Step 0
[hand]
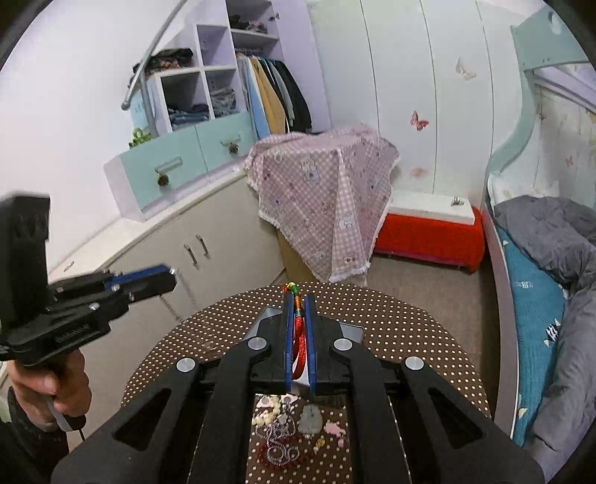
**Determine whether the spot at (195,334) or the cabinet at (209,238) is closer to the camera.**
Weighing the spot at (195,334) against the cabinet at (209,238) for camera distance, the nearer is the spot at (195,334).

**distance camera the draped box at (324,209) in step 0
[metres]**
The camera is separated from the draped box at (324,209) in step 0 by 1.006 m.

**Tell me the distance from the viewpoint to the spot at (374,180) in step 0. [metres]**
The distance from the camera to the spot at (374,180) in step 0 comes out to 1.180 m.

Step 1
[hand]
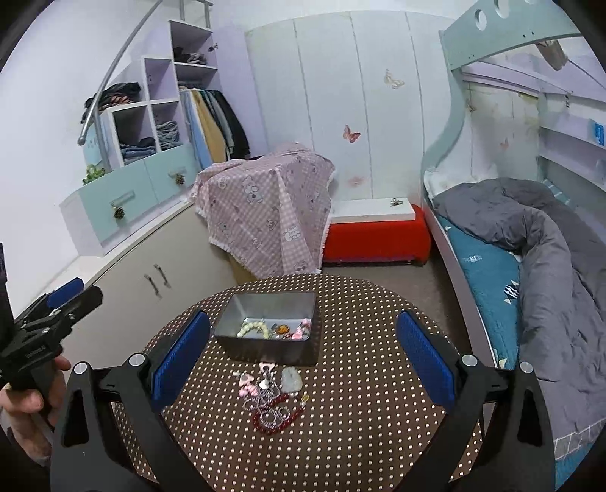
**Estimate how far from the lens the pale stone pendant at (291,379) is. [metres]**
Relative to the camera, the pale stone pendant at (291,379) sits at a depth of 0.285 m.

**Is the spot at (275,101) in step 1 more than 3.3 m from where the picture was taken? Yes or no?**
No.

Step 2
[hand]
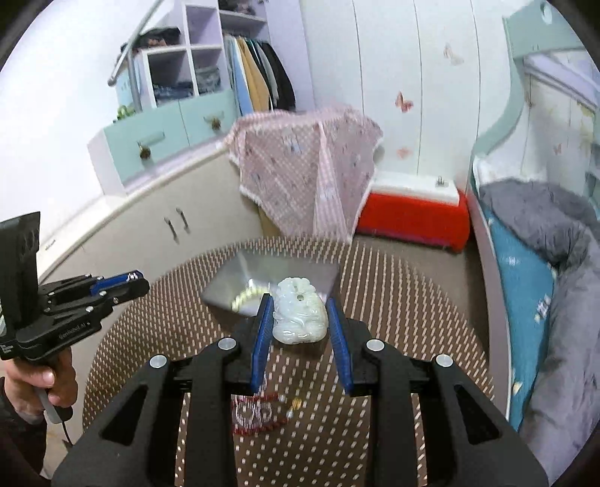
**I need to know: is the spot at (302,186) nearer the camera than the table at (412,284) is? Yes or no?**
No.

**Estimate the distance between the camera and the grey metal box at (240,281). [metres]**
The z-distance from the camera to the grey metal box at (240,281) is 0.319 m.

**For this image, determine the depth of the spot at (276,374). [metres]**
The spot at (276,374) has a depth from the camera of 0.229 m.

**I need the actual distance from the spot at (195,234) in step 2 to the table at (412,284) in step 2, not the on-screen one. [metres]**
The estimated distance from the table at (412,284) in step 2 to the spot at (195,234) in step 2 is 0.897 m.

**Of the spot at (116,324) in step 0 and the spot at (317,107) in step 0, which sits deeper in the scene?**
Between the spot at (116,324) in step 0 and the spot at (317,107) in step 0, the one lying at greater depth is the spot at (317,107) in step 0.

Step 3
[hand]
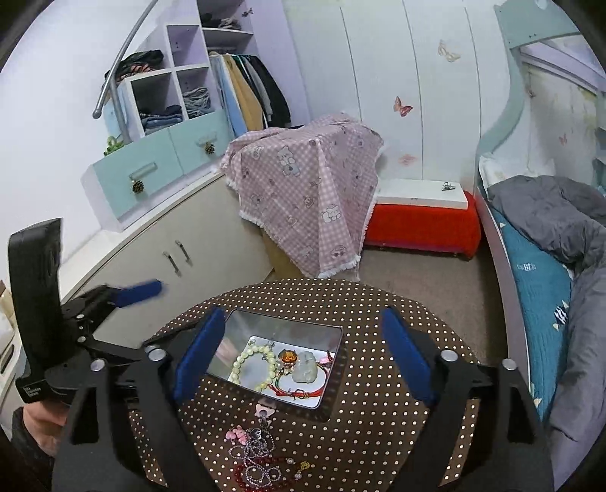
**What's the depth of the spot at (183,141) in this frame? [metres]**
The photo places the spot at (183,141) at a depth of 0.867 m.

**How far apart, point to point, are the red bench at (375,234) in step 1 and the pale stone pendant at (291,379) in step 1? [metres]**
The distance from the red bench at (375,234) in step 1 to the pale stone pendant at (291,379) in step 1 is 1.264 m.

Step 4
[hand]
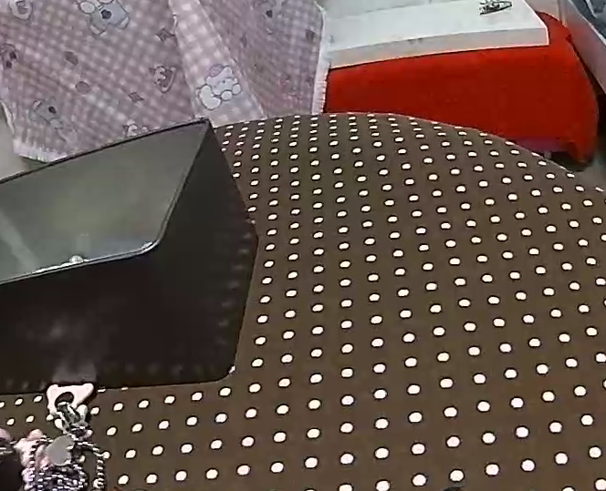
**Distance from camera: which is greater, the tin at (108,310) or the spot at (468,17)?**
Of the tin at (108,310) and the spot at (468,17), the more remote from the camera is the spot at (468,17).

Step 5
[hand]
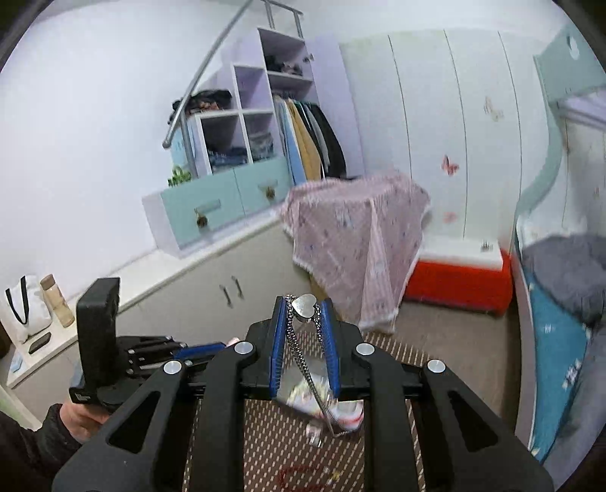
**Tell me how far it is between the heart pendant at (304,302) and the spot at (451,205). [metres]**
The actual distance between the heart pendant at (304,302) and the spot at (451,205) is close to 1.578 m.

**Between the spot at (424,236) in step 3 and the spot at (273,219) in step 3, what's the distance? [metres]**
The Euclidean distance from the spot at (424,236) in step 3 to the spot at (273,219) in step 3 measures 0.864 m.

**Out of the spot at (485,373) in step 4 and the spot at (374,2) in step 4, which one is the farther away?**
Of the spot at (485,373) in step 4 and the spot at (374,2) in step 4, the more remote from the camera is the spot at (374,2) in step 4.

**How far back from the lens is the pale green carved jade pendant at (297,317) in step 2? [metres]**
From where the picture was taken, the pale green carved jade pendant at (297,317) in step 2 is about 0.116 m away.

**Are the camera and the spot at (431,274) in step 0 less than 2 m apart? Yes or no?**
Yes.

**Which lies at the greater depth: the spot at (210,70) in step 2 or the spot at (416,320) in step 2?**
Seen from the camera, of the spot at (210,70) in step 2 and the spot at (416,320) in step 2 the further one is the spot at (210,70) in step 2.

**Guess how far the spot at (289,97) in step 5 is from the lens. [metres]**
The range from the camera to the spot at (289,97) in step 5 is 1.444 m.

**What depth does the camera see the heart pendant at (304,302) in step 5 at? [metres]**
The heart pendant at (304,302) in step 5 sits 0.123 m from the camera.

